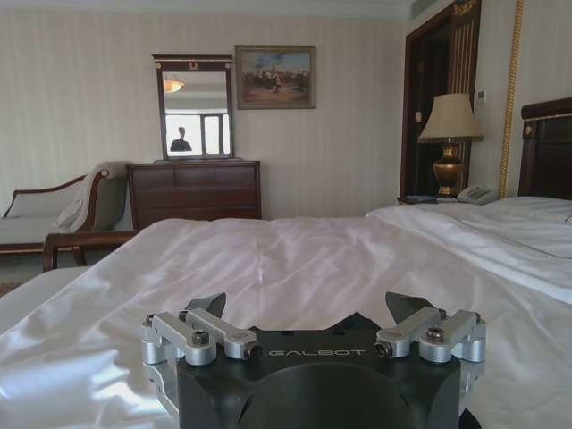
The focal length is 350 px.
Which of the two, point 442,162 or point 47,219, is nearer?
point 442,162

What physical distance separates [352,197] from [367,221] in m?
2.21

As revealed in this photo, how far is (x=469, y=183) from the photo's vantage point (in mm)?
2677

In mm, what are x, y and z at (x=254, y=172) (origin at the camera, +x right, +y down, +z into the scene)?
(-300, -431, 3178)

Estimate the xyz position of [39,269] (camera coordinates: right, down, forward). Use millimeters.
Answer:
(-2053, 410, 2895)

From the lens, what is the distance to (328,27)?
348.7 cm

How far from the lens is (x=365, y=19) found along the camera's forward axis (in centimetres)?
352.1

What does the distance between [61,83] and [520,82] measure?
12.237ft

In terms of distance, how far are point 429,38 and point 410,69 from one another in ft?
1.01

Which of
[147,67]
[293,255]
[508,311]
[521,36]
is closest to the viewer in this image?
[508,311]

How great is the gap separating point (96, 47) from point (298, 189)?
2.33 meters

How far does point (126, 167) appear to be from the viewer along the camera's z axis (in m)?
3.04

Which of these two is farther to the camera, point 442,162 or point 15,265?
point 15,265

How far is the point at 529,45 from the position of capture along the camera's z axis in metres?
2.08

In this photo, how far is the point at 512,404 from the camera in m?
0.46

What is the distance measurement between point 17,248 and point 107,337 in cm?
284.4

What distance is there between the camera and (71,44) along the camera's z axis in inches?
126.06

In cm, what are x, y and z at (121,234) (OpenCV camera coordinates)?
(-80.6, 7.2, 170.9)

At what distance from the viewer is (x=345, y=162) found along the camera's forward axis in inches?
147.95

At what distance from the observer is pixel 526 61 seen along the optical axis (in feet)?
6.88

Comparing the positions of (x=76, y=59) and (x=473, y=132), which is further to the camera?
(x=76, y=59)

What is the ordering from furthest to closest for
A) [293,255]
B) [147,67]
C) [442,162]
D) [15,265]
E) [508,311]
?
[147,67] → [15,265] → [442,162] → [293,255] → [508,311]

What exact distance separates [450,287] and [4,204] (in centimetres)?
403.4
